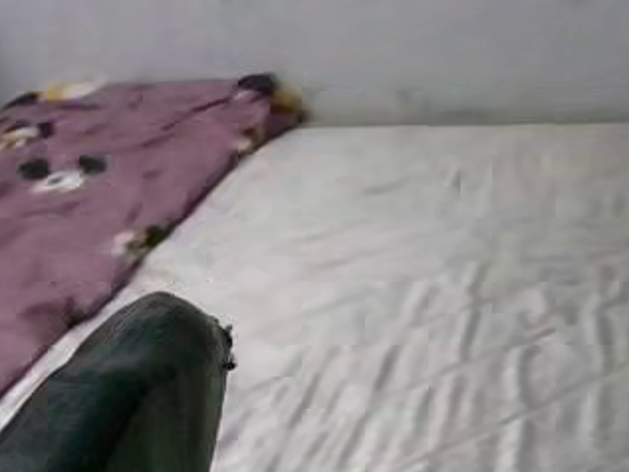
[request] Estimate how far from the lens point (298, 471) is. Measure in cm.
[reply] 68.9
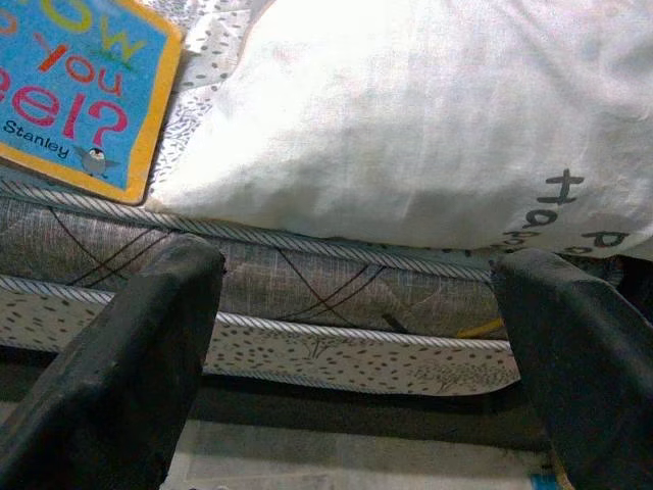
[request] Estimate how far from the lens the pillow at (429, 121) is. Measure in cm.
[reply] 21.0
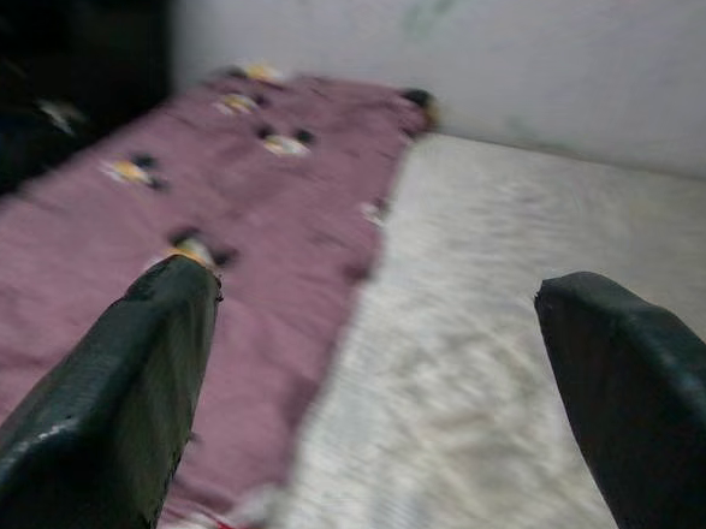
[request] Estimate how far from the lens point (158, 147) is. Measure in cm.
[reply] 99.8
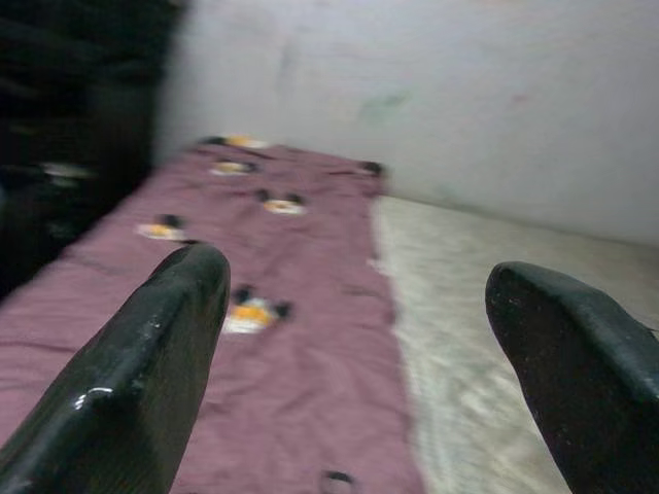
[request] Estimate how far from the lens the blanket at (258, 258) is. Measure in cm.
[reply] 85.6
